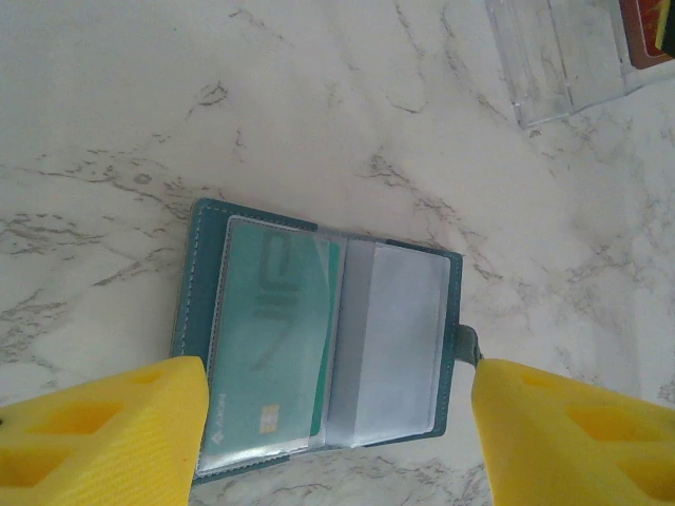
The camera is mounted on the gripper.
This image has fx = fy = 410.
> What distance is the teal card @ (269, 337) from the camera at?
About 16.2 centimetres
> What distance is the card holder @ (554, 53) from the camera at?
About 30.1 centimetres
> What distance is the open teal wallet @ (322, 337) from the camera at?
About 17.6 centimetres
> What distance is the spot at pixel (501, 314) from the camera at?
About 26.8 centimetres
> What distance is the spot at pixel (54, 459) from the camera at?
About 5.8 centimetres
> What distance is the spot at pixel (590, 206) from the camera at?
About 33.0 centimetres
